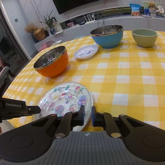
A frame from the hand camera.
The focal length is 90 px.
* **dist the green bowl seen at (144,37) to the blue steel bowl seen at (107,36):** 0.119 metres.
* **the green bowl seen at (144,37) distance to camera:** 0.221 metres.
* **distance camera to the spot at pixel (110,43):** 0.295 metres.
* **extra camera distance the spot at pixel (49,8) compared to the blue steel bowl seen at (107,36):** 1.216 metres.
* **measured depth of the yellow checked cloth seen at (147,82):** 0.173 metres.
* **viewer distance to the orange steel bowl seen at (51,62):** 0.251 metres.
